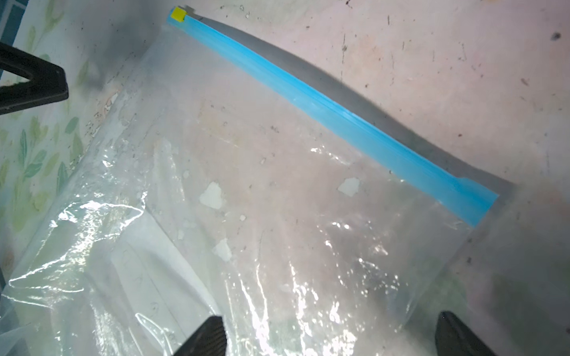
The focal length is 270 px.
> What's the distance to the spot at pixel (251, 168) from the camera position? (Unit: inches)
7.0 in
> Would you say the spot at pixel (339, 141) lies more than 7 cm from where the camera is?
yes
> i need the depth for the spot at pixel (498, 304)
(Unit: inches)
3.8 in
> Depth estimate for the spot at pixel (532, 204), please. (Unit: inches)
3.7 in
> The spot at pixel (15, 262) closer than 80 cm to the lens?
yes
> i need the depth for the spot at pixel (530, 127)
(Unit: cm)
9.6 cm
